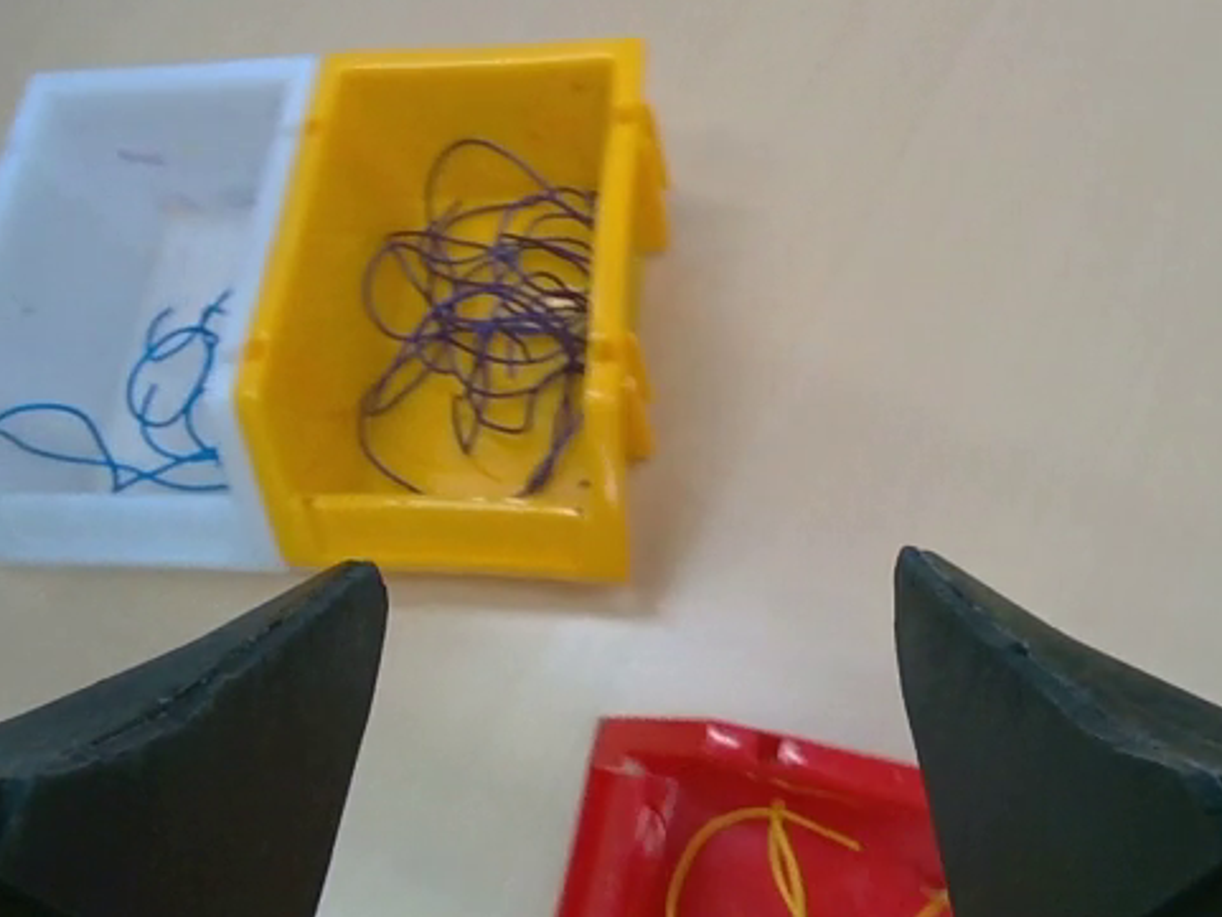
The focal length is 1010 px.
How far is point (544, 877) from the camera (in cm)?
31.6
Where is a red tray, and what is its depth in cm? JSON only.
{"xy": [661, 776], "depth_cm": 28.6}
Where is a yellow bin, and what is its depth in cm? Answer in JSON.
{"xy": [560, 102], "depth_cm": 35.9}
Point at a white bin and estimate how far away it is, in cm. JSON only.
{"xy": [133, 204], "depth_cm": 41.7}
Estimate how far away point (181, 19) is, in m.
0.494
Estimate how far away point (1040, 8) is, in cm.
41.8
